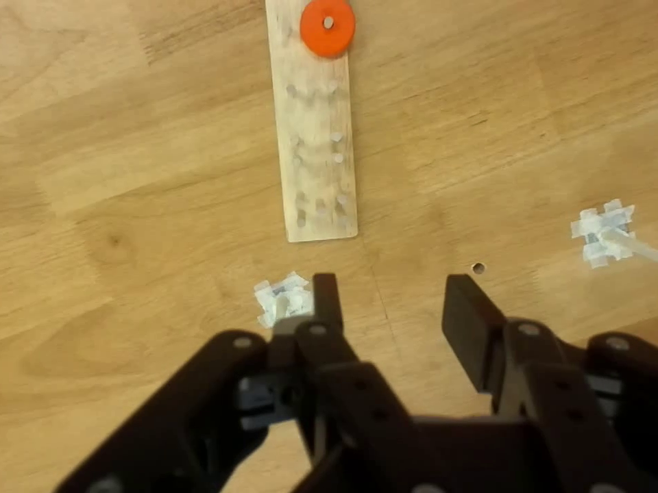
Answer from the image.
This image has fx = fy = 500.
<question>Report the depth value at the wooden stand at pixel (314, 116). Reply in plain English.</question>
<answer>The wooden stand at pixel (314, 116) sits 36.4 cm from the camera.</answer>
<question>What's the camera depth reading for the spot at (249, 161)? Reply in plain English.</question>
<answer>In this image, the depth of the spot at (249, 161) is roughly 37.6 cm.</answer>
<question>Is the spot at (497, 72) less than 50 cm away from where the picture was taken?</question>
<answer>Yes.</answer>
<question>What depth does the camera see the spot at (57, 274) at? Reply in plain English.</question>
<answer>The spot at (57, 274) is at a depth of 38.6 cm.</answer>
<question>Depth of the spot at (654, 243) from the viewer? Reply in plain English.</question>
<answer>The distance from the camera to the spot at (654, 243) is 40.9 cm.</answer>
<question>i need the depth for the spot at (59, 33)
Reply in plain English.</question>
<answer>The spot at (59, 33) has a depth from the camera of 34.8 cm.</answer>
